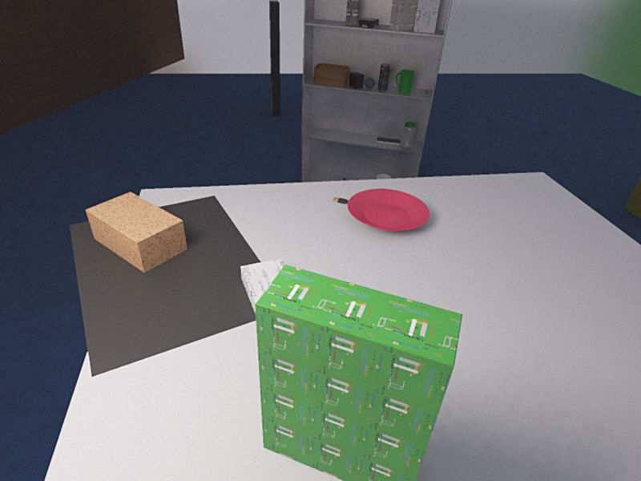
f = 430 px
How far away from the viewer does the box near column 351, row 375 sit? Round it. 36 cm.
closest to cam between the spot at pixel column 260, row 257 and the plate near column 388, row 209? The spot at pixel column 260, row 257.
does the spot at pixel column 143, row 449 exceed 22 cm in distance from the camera Yes.
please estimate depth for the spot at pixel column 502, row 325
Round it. 66 cm.
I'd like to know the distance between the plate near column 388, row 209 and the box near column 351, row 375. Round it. 60 cm.
